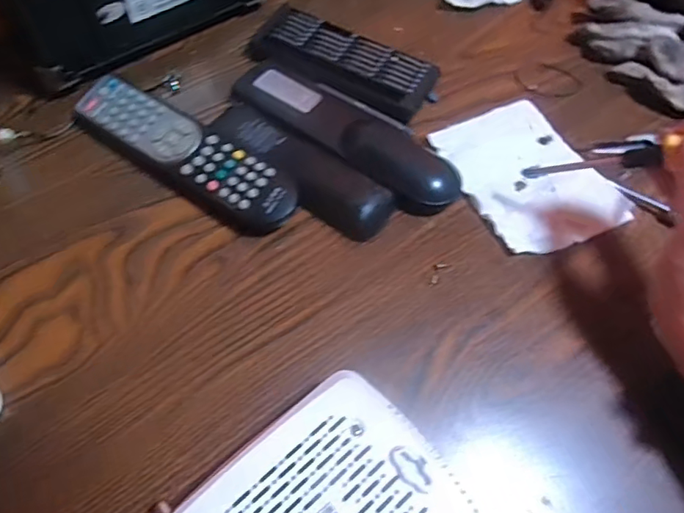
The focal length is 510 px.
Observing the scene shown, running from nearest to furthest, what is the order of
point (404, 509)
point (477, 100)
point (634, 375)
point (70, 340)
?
point (404, 509) → point (70, 340) → point (634, 375) → point (477, 100)

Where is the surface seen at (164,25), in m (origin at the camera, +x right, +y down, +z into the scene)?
(-0.145, -0.188, 0.404)

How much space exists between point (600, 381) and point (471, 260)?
11.1cm

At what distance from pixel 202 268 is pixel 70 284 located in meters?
0.088

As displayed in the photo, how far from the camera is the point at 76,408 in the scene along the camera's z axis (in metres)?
0.287

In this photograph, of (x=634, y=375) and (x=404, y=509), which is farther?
(x=634, y=375)

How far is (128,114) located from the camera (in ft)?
1.216

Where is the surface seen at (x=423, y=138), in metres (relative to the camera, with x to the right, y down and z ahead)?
(0.062, -0.092, 0.410)

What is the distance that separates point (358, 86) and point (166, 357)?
261 millimetres

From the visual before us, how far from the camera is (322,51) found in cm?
43.2

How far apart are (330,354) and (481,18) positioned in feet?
1.153

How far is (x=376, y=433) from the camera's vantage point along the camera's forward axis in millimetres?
278

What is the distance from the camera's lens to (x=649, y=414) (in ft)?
1.110

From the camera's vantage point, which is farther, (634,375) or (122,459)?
(634,375)

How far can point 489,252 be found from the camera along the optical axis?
378 mm

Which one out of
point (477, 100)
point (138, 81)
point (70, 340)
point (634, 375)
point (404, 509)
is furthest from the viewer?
point (477, 100)

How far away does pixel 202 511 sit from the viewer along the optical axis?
25.5 cm

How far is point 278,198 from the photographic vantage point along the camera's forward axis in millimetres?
350

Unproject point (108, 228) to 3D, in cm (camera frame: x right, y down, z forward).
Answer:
(-16.7, -2.0, 34.6)

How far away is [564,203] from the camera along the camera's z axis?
40.1 cm

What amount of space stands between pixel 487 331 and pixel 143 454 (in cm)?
23.3

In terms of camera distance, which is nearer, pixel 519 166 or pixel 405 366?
pixel 405 366

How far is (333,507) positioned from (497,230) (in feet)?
0.739
